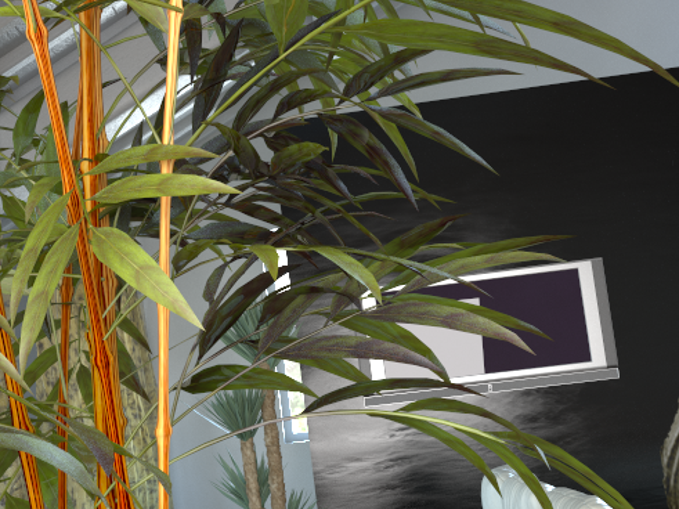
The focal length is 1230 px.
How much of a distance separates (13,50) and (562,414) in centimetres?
338

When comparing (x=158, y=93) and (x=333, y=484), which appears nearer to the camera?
(x=158, y=93)

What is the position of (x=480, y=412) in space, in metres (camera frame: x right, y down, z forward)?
(0.11, 0.13, 1.02)

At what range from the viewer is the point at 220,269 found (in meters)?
1.07

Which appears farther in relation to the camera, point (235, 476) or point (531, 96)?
point (531, 96)

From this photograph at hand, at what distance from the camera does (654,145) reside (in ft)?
22.2

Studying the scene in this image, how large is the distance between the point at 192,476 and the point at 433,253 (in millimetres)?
2608

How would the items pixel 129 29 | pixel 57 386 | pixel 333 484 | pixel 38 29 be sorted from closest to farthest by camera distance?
pixel 38 29
pixel 57 386
pixel 129 29
pixel 333 484

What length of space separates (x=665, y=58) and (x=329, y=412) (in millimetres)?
7899

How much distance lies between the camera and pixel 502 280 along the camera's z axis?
6642 mm

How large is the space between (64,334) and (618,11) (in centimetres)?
788

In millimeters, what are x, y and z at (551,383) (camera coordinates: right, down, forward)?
(1108, 683, 6592)

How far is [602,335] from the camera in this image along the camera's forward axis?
660cm

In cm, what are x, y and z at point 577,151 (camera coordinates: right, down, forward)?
(127, -55, 677)

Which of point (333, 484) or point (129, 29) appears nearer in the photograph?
point (129, 29)

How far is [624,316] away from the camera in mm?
6662

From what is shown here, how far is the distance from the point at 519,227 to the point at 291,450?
2.47 metres

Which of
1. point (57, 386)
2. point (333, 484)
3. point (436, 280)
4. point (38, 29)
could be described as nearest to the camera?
point (38, 29)

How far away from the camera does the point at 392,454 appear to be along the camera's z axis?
658cm

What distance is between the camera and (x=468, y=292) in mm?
6634

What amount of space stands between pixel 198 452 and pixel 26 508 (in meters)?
7.02

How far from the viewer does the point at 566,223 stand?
6.72 metres

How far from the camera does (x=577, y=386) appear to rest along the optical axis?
6.62 meters
